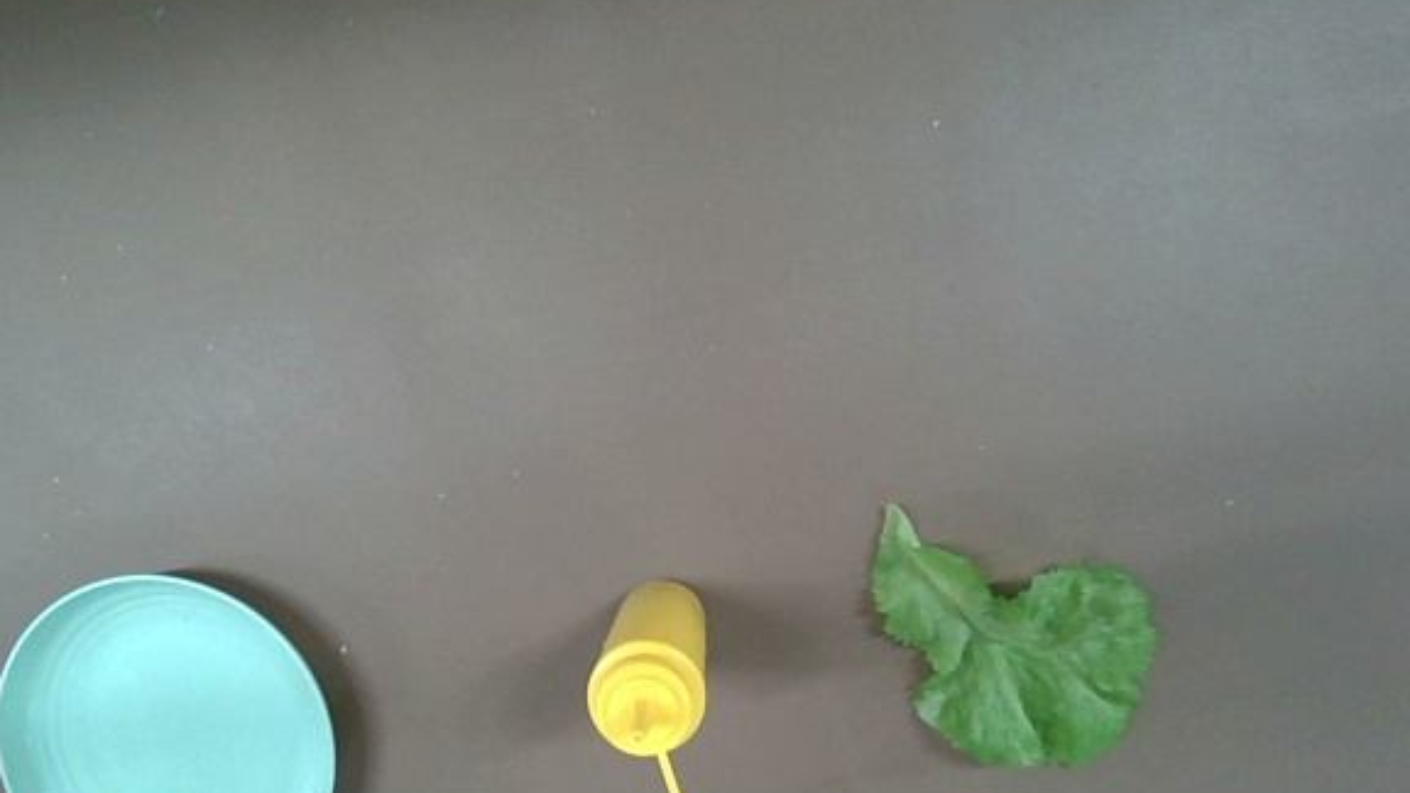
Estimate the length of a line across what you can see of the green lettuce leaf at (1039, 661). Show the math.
Real size ≈ 14.1 cm
Edge pixels: (884, 619), (1142, 690)
Size in pixels = √((1142 - 884)² + (690 - 619)²) = 268 px
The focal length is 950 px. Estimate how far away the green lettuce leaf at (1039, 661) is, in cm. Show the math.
Depth = focal length · real size / size in pixels = 950 · 14.1 / 268 = 50.0 cm
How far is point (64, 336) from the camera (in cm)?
52.3
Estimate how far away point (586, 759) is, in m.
0.533
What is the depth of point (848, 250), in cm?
48.2
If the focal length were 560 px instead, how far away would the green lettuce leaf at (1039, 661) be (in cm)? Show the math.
Depth = focal length · real size / size in pixels = 560 · 14.1 / 268 = 29.5 cm
